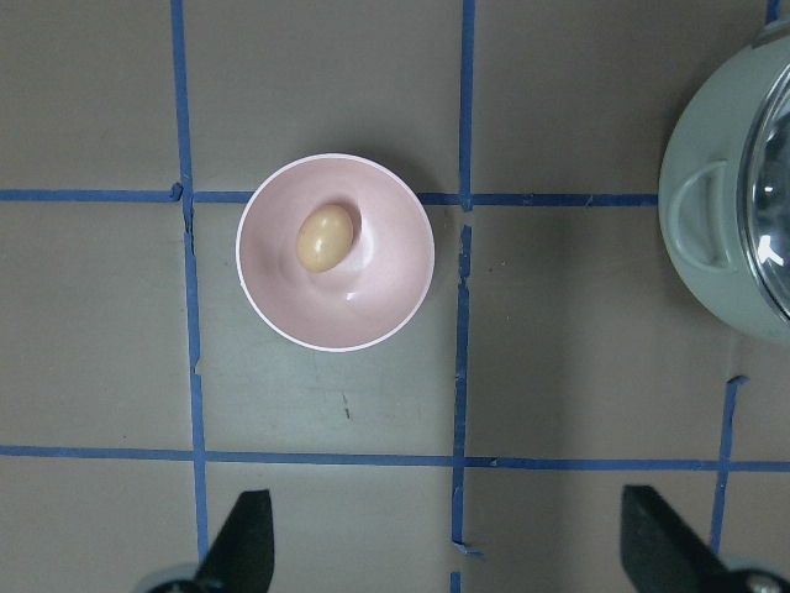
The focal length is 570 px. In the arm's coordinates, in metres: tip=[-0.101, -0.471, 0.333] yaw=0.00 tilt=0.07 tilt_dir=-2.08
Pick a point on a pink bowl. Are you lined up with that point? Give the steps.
Pink bowl: pixel (347, 308)
Spot straight below the gripper: (425, 299)
Offset right in the image ≈ -0.067 m
Offset up in the image ≈ -0.004 m
Image right, in the arm's axes = (cos(yaw), sin(yaw)) = (cos(0.00), sin(0.00)) = (1.000, 0.000)
Image up, in the arm's axes = (-sin(yaw), cos(yaw)) = (0.000, 1.000)
Move = offset right · image right + offset up · image up = -0.067 · (1.000, 0.000) + (-0.004) · (0.000, 1.000) = (-0.067, -0.004) m
Goal = tip + move = (-0.101, -0.471) + (-0.067, -0.004) = (-0.168, -0.475) m
Distance to move = √((-0.067)² + (-0.004)²) = 0.067 m
Lined up (within 0.02 m)? 0.067 ≥ 0.02, so no
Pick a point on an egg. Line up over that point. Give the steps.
Egg: pixel (325, 237)
Spot straight below the gripper: (425, 299)
Offset right in the image ≈ -0.081 m
Offset up in the image ≈ 0.056 m
Image right, in the arm's axes = (cos(yaw), sin(yaw)) = (cos(0.00), sin(0.00)) = (1.000, 0.000)
Image up, in the arm's axes = (-sin(yaw), cos(yaw)) = (0.000, 1.000)
Move = offset right · image right + offset up · image up = -0.081 · (1.000, 0.000) + 0.056 · (0.000, 1.000) = (-0.081, 0.056) m
Goal = tip + move = (-0.101, -0.471) + (-0.081, 0.056) = (-0.182, -0.415) m
Distance to move = √((-0.081)² + 0.056²) = 0.098 m
Lined up to begin with (within 0.02 m)? 0.098 ≥ 0.02, so no
